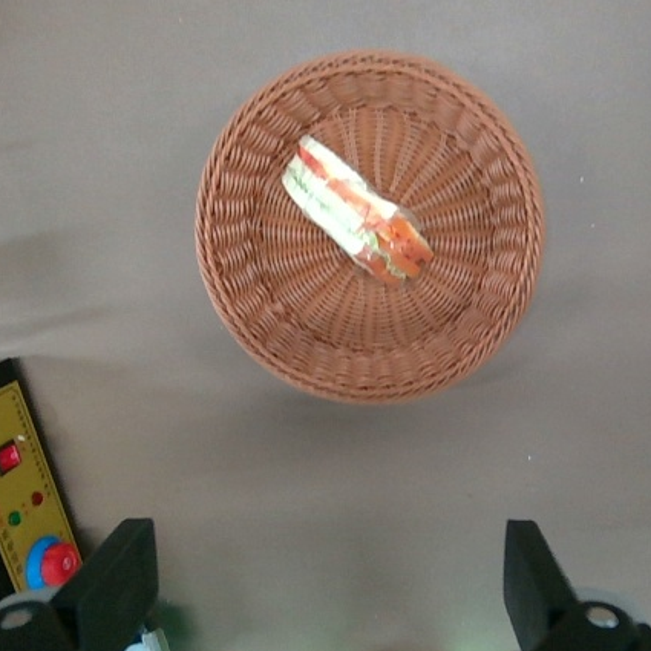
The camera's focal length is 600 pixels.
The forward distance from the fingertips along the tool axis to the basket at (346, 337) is 0.41 meters.
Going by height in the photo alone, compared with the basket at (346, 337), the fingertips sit lower.
